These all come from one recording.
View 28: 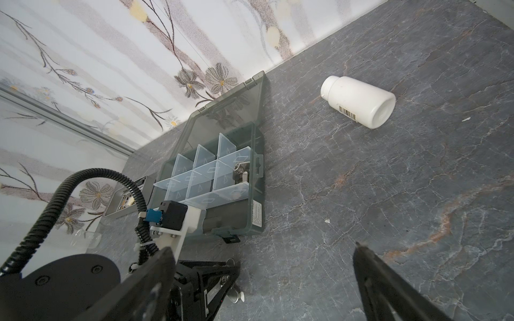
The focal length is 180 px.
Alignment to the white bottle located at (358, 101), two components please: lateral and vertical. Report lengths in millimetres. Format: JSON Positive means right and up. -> {"right_mm": 134, "up_mm": 38}
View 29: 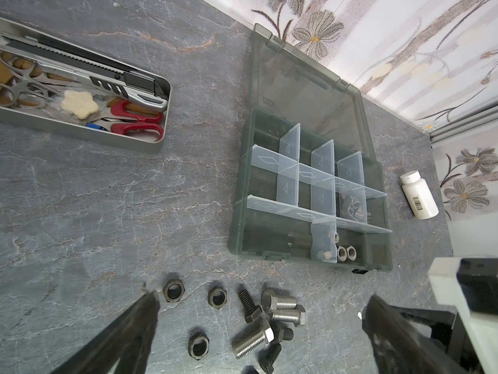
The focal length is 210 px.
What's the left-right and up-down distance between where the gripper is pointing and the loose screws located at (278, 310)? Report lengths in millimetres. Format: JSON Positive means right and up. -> {"right_mm": 26, "up_mm": -180}
